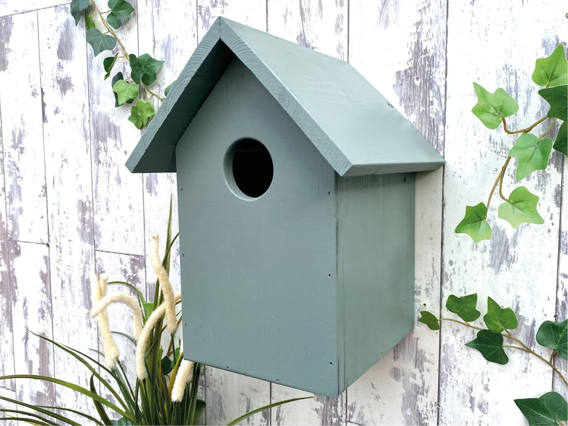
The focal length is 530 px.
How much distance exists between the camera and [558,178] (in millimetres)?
739

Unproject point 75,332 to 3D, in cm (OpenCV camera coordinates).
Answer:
(-51, 29, 131)

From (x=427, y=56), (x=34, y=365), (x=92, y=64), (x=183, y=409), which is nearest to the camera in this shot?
(x=427, y=56)

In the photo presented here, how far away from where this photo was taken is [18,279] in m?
1.41

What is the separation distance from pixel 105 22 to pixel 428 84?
73 centimetres

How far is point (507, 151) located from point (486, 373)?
1.13 ft

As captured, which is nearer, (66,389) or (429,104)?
(429,104)

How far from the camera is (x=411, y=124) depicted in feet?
2.74

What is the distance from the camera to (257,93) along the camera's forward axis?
69 centimetres

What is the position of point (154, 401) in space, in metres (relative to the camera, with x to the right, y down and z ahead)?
(-0.24, 0.35, 0.97)

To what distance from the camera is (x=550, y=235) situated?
2.47 ft

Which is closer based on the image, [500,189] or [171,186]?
[500,189]

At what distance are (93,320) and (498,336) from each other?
92 centimetres

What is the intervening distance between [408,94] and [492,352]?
417 mm

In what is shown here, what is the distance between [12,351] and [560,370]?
4.42 feet

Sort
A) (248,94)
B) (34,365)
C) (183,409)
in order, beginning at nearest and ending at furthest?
1. (248,94)
2. (183,409)
3. (34,365)

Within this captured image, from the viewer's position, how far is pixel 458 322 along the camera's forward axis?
2.72ft

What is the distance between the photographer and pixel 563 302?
2.48 feet

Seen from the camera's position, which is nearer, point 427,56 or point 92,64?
point 427,56

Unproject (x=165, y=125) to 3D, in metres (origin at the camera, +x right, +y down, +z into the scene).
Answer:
(-0.16, -0.12, 0.72)

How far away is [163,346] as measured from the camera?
1161 mm

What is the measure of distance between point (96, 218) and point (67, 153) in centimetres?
18

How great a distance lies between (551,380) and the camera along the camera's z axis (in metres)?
0.77
